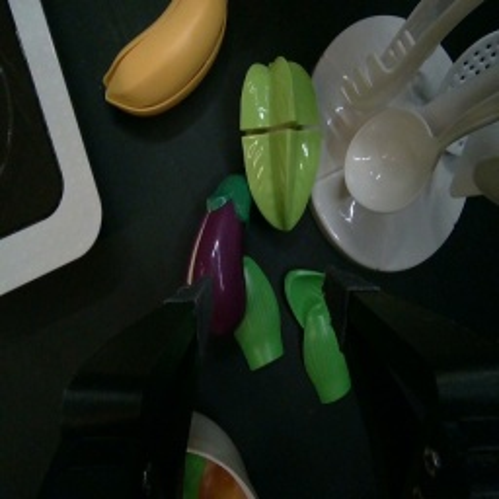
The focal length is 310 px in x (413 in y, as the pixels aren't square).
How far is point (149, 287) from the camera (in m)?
0.199
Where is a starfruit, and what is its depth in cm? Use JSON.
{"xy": [279, 137], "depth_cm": 17.6}
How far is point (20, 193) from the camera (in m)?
0.162
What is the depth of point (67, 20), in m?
0.190
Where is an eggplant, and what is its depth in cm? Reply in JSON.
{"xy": [219, 264], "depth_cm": 17.8}
